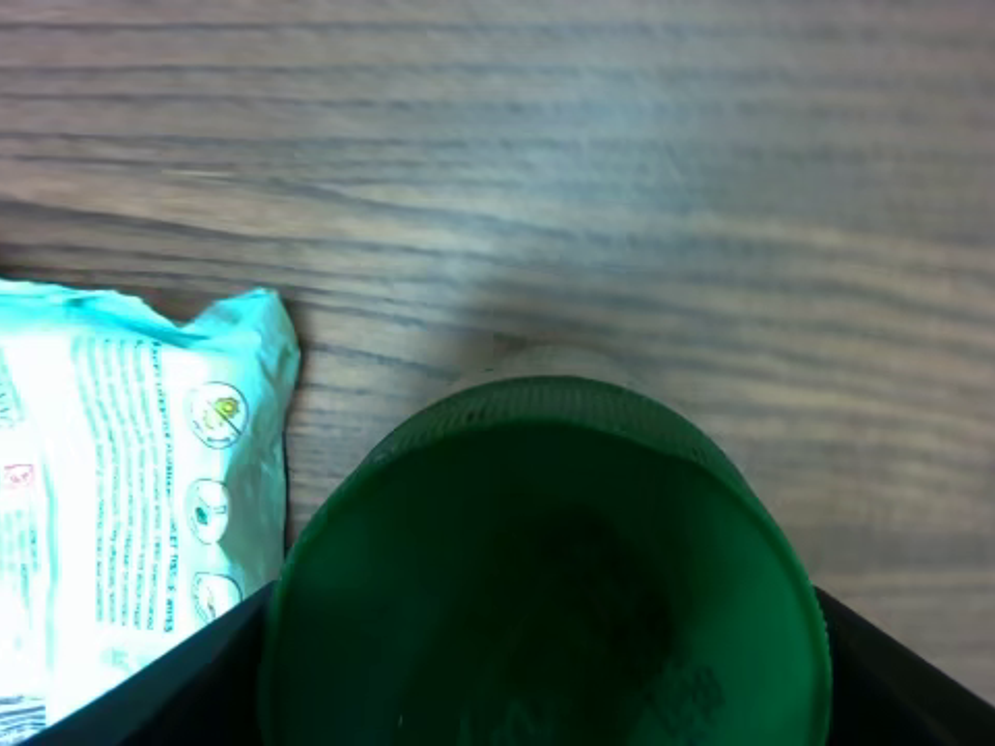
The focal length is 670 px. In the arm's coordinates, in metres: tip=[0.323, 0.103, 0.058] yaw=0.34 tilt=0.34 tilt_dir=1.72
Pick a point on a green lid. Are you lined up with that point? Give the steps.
Green lid: pixel (542, 560)
Where the gripper would land: (552, 617)
Gap right in the image ~ -0.001 m
Gap up in the image ~ 0.017 m
Image right, in the arm's axes = (cos(yaw), sin(yaw)) = (cos(0.34), sin(0.34)) = (0.943, 0.333)
Image up, in the arm's axes = (-sin(yaw), cos(yaw)) = (-0.333, 0.943)
Move = gap right * image right + gap up * image up = -0.001 * (0.943, 0.333) + 0.017 * (-0.333, 0.943) = (-0.007, 0.016) m
New position = tip + move = (0.323, 0.103) + (-0.007, 0.016) = (0.316, 0.119) m
Length of the move = sqrt((-0.007)**2 + 0.016**2) = 0.017 m
Lined up (within 0.02 m)? 0.017 < 0.02, so yes
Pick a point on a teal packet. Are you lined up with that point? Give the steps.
Teal packet: pixel (83, 517)
Where the gripper would land: (552, 617)
Gap right in the image ~ -0.092 m
Gap up in the image ~ 0.002 m
Image right, in the arm's axes = (cos(yaw), sin(yaw)) = (cos(0.34), sin(0.34)) = (0.943, 0.333)
Image up, in the arm's axes = (-sin(yaw), cos(yaw)) = (-0.333, 0.943)
Move = gap right * image right + gap up * image up = -0.092 * (0.943, 0.333) + 0.002 * (-0.333, 0.943) = (-0.087, -0.029) m
New position = tip + move = (0.323, 0.103) + (-0.087, -0.029) = (0.236, 0.074) m
Length of the move = sqrt((-0.087)**2 + (-0.029)**2) = 0.092 m
Lined up (within 0.02 m)? 0.092 >= 0.02, so no
